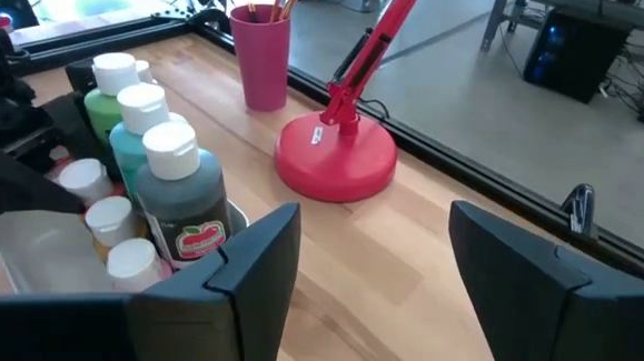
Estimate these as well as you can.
(1) The white cap located at (169, 138) remains still. In the picture, must the red cup travel down or up to get to it?
A) down B) up
Solution: A)
(2) If the white cap located at (169, 138) stays perfectly still, does the gripper have to move to the right to line up with it?
A) Yes B) No
Solution: B)
(3) Looking at this photo, which direction (right or left) should the gripper shift to avoid the red cup?
A) right B) left
Solution: A)
(4) Would moving the gripper ahead by 6.5 inches leave its fingertips short of the red cup?
A) Yes B) No
Solution: A)
(5) If the gripper picked up the white cap located at (169, 138), would it bring it closer to the camera or farther from the camera to place it at the red cup?
A) closer B) farther
Solution: B)
